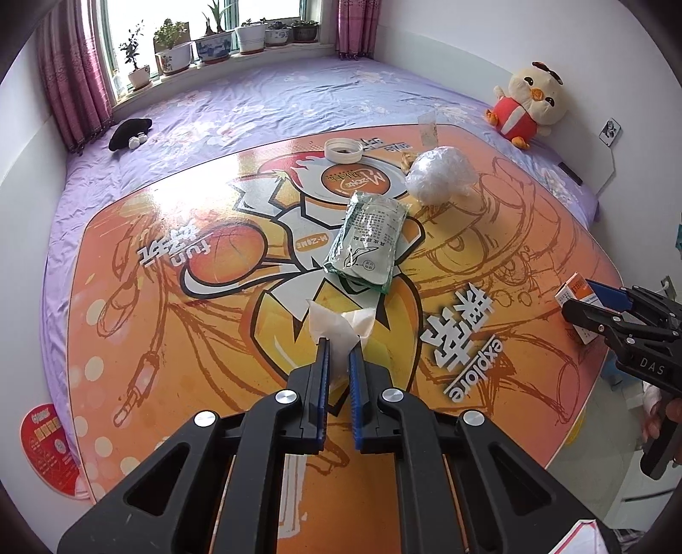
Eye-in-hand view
1. The tissue at (336, 326) or the spot at (244, 428), which one's closer? Format: JSON
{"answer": "spot at (244, 428)"}
2. how about the spot at (292, 427), is it farther than 6 inches from the camera
Format: JSON
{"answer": false}
3. Which is at less depth: the spot at (389, 99) or the spot at (413, 399)? Format: JSON
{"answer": "spot at (413, 399)"}
